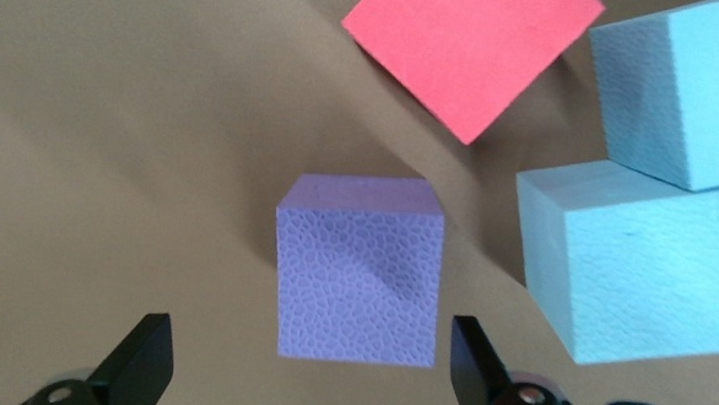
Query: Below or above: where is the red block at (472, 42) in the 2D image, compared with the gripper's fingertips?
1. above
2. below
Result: 1
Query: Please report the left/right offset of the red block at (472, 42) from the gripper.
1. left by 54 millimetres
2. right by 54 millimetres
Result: 2
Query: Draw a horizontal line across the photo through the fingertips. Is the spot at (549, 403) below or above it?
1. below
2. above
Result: 1
